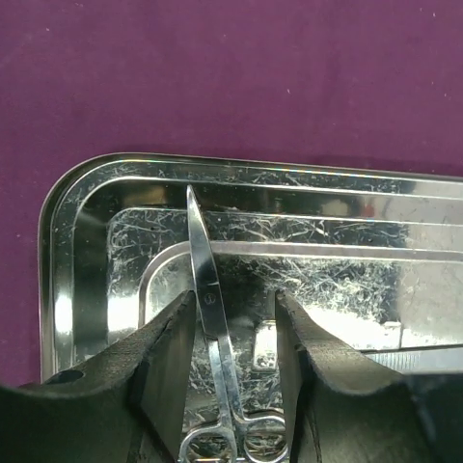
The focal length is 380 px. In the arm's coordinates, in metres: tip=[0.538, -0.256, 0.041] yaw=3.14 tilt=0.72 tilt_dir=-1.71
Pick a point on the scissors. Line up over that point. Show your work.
Scissors: pixel (232, 424)
Spot straight below the gripper: (234, 288)
Error right in the picture ≈ -0.001 m
Error up in the picture ≈ -0.063 m
Picture right, in the arm's axes = (cos(yaw), sin(yaw)) = (cos(3.14), sin(3.14)) = (-1.000, 0.002)
Picture up, in the arm's axes = (-sin(yaw), cos(yaw)) = (-0.002, -1.000)
Move = error right × picture right + error up × picture up = -0.001 × (-1.000, 0.002) + (-0.063) × (-0.002, -1.000) = (0.001, 0.063) m
Goal = tip + move = (0.538, -0.256) + (0.001, 0.063) = (0.539, -0.193) m
Length of the move = √(0.001² + 0.063²) = 0.063 m
Lined up before moving (within 0.02 m)? 0.063 ≥ 0.02, so no
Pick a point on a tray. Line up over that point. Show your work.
Tray: pixel (397, 260)
Spot straight below the gripper: (234, 288)
Error right in the picture ≈ 0.075 m
Error up in the picture ≈ 0.010 m
Picture right, in the arm's axes = (cos(yaw), sin(yaw)) = (cos(3.14), sin(3.14)) = (-1.000, 0.002)
Picture up, in the arm's axes = (-sin(yaw), cos(yaw)) = (-0.002, -1.000)
Move = error right × picture right + error up × picture up = 0.075 × (-1.000, 0.002) + 0.010 × (-0.002, -1.000) = (-0.075, -0.010) m
Goal = tip + move = (0.538, -0.256) + (-0.075, -0.010) = (0.463, -0.266) m
Length of the move = √((-0.075)² + (-0.010)²) = 0.076 m
Lined up before moving (within 0.02 m)? 0.076 ≥ 0.02, so no
